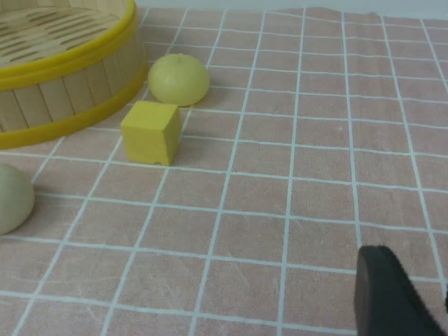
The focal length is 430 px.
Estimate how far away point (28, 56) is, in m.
0.404
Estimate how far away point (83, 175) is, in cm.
32.9
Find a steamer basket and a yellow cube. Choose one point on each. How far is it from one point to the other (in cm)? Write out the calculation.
Steamer basket: at (35, 78), depth ≈ 32.2 cm
Yellow cube: at (150, 125), depth ≈ 31.4 cm
Offset across the image ≈ 9.5 cm
Depth offset = 32.2 - 31.4 = 0.8 cm
Total distance = sqrt(offset across the image^2 + depth offset^2) = sqrt(9.5^2 + 0.8^2) = 9.5 cm
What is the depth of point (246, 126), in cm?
37.5
